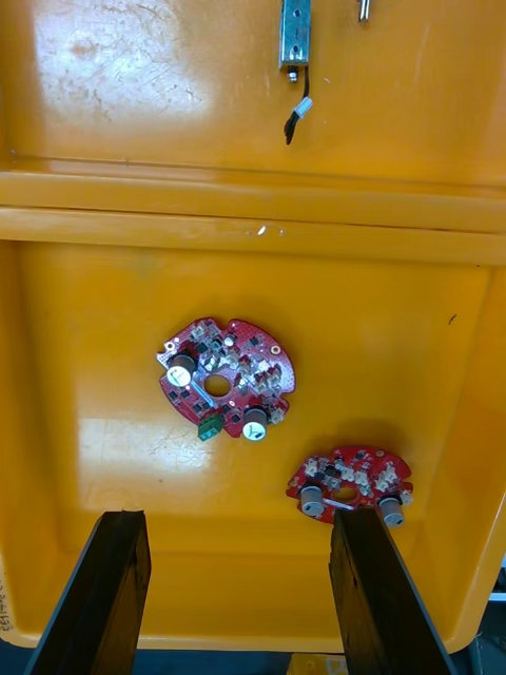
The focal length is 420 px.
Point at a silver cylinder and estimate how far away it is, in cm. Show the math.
Pixel: (311, 500)
Opposite edges: (312, 485), (312, 516)
Size in the image = 516 − 485 = 31 px
True size ≈ 2.2 cm
Depth = focal length × true size ÷ size in the image = 420 × 2.2 ÷ 31 = 29.8 cm
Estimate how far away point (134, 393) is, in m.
0.294
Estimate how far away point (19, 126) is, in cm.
23.0
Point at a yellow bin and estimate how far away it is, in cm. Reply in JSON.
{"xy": [395, 124], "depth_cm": 23.3}
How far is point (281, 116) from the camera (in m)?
0.231
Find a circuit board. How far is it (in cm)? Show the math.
Pixel: (253, 369)
Opposite edges: (188, 324), (252, 410)
Size in the image = √((252 − 188)² + (410 − 324)²) = 107 px
True size ≈ 7.5 cm
Depth = focal length × true size ÷ size in the image = 420 × 7.5 ÷ 107 = 29.4 cm
